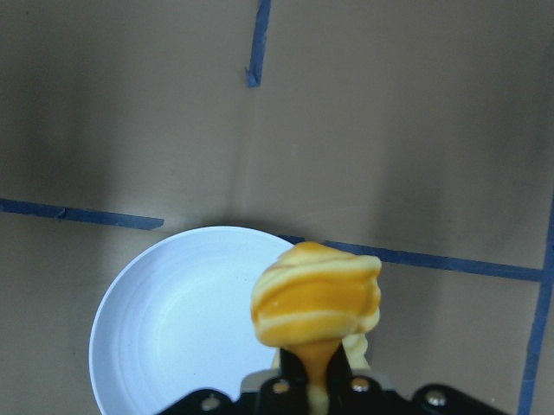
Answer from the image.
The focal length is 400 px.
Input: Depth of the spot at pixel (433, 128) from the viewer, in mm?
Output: 309 mm
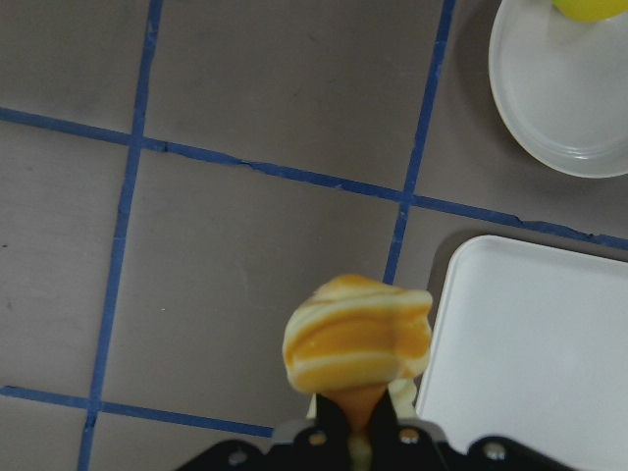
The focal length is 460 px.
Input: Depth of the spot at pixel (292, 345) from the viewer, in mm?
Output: 150 mm
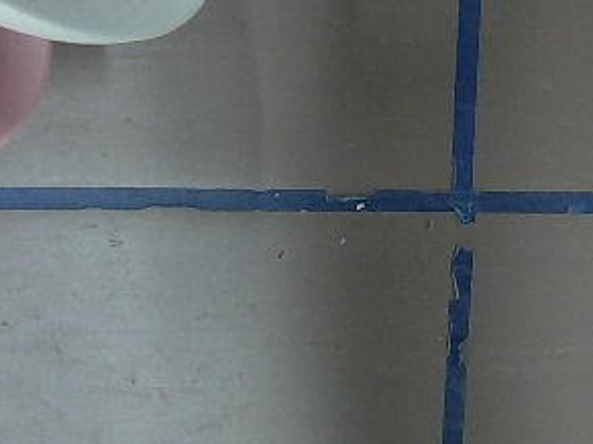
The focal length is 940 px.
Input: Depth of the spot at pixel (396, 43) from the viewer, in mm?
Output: 417 mm
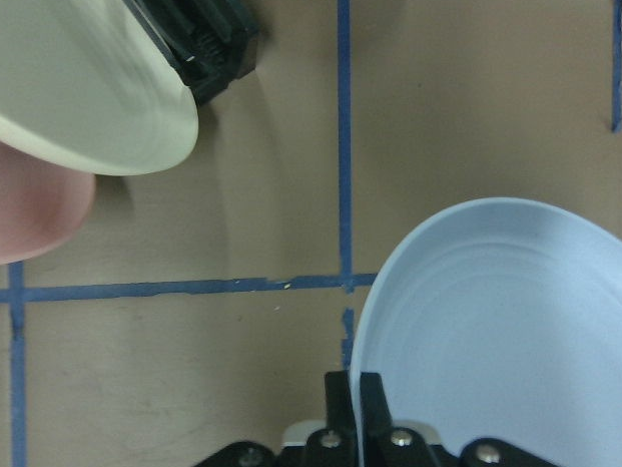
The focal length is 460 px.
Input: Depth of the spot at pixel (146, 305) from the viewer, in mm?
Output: 344 mm
